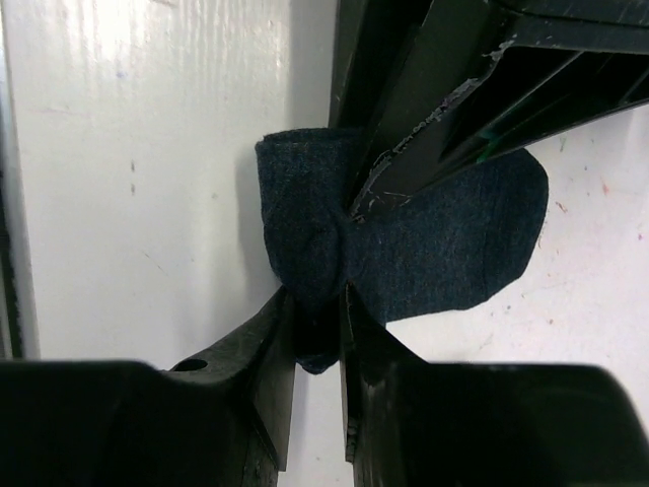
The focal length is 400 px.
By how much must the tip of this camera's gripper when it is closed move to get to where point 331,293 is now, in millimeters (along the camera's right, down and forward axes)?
(5, -2, -19)

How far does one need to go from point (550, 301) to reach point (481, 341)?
0.144 feet

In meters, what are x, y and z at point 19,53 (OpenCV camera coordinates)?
(-0.095, -0.057, 0.120)

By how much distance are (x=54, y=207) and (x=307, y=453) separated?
15.0cm

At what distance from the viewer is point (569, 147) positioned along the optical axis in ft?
0.610

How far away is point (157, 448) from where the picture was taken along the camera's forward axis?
0.042 meters

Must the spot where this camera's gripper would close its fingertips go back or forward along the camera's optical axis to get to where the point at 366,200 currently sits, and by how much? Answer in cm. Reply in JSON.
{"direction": "back", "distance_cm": 2.6}

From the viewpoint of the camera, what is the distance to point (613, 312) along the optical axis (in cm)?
22.4

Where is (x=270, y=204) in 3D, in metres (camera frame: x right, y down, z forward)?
(-0.019, -0.012, 0.124)

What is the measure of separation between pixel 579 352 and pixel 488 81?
19.2 cm

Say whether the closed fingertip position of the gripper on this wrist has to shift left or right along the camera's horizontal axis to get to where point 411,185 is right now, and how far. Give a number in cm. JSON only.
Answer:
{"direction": "right", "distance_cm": 3.0}

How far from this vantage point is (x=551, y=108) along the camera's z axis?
11.4cm

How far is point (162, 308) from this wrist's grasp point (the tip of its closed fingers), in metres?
0.060

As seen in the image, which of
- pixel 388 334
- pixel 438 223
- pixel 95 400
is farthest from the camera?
pixel 438 223

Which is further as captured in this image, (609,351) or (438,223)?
(609,351)

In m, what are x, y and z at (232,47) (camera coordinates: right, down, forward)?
(-0.034, -0.066, 0.135)

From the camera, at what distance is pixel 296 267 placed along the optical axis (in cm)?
12.5

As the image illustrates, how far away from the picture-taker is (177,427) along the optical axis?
0.154ft

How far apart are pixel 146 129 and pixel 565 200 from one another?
187mm

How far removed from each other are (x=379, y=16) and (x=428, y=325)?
0.134m

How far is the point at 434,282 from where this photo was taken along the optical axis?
0.174 meters

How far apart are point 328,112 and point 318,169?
1.57 inches

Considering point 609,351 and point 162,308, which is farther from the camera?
point 609,351

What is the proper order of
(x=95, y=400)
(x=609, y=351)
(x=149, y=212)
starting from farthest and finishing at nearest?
(x=609, y=351), (x=149, y=212), (x=95, y=400)

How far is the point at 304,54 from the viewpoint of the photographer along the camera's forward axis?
142 mm

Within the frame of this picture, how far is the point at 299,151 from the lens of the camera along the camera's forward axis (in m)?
0.119

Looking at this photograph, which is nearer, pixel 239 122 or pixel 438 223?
pixel 239 122
